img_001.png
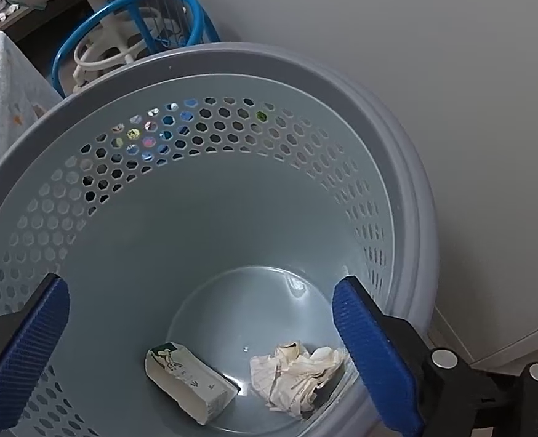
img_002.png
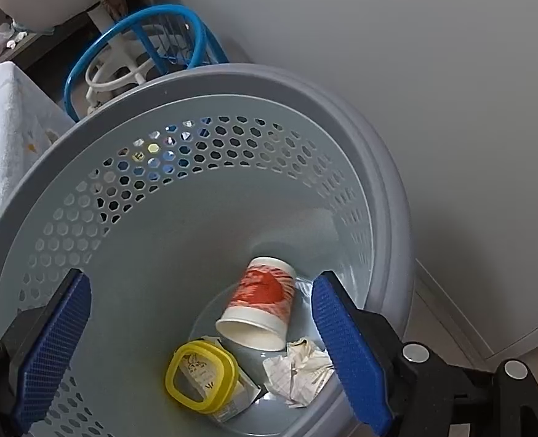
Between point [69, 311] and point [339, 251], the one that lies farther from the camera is point [339, 251].
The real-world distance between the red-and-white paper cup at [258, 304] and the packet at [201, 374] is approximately 8.8 cm.
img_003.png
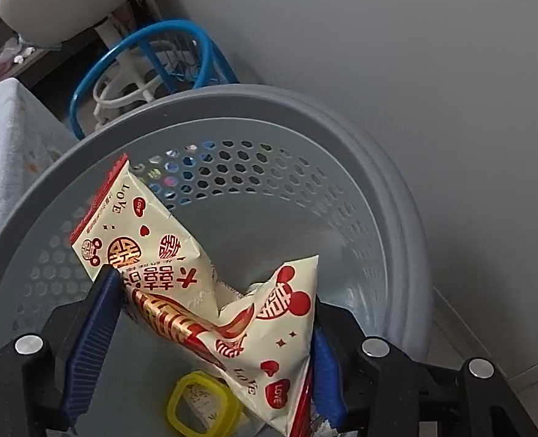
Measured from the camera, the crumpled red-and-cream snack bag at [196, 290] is 12.1 cm away.
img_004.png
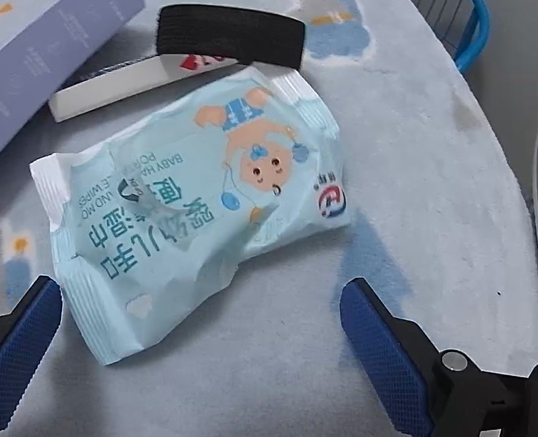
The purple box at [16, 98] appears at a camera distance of 11.8 cm.
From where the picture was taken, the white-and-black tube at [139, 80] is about 14.4 cm away.
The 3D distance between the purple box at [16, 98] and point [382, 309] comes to 14.9 cm.
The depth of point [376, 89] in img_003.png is 33.7 cm.
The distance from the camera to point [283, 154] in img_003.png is 22.3 cm.
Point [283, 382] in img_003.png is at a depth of 9.5 cm.
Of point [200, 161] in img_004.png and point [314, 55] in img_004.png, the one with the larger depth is point [314, 55] in img_004.png.
